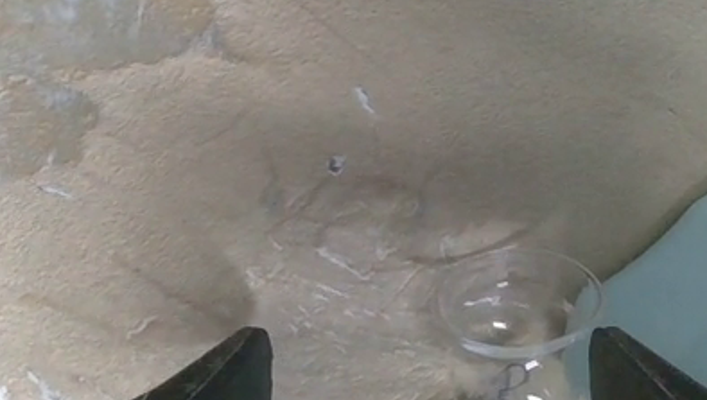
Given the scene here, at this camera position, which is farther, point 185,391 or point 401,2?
point 401,2

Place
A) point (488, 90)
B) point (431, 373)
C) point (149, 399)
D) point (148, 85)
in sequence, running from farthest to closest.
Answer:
point (431, 373) > point (488, 90) > point (148, 85) > point (149, 399)

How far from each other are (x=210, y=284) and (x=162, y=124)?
0.106ft

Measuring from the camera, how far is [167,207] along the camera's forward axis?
0.145 metres

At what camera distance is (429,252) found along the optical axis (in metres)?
0.166

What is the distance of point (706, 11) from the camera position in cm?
16.8

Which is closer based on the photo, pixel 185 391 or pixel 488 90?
pixel 185 391

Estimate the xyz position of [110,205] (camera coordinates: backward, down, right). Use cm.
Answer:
(-14.1, 0.1, -4.2)

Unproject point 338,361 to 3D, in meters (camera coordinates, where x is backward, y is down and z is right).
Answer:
(-0.169, 0.035, -0.003)

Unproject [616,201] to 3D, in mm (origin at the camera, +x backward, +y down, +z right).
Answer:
(-178, 0, 62)

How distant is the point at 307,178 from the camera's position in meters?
0.152

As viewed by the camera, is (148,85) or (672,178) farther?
(672,178)

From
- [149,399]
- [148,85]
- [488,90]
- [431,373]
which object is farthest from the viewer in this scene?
[431,373]

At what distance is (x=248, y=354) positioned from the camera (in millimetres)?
132

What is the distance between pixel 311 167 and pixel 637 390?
73 mm

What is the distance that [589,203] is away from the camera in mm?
176

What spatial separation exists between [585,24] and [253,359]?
0.094m

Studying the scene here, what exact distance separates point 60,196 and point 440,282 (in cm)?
7.8

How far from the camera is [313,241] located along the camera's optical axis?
0.157m

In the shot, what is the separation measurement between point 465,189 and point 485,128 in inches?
0.53

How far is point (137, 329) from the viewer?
15.1 cm

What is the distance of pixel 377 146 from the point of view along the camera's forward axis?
0.504 ft

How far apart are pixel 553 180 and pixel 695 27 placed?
46mm
